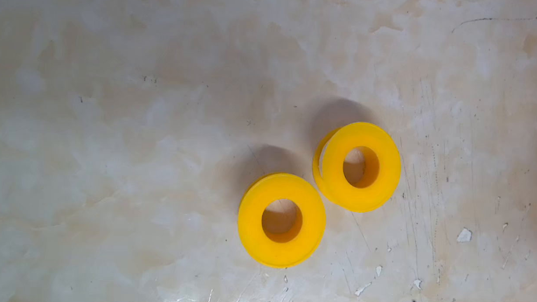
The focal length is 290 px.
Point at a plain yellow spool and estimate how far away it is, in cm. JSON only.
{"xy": [279, 251], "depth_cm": 18.8}
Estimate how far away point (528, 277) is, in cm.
25.3
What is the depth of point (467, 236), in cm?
24.1
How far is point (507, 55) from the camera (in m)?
0.25
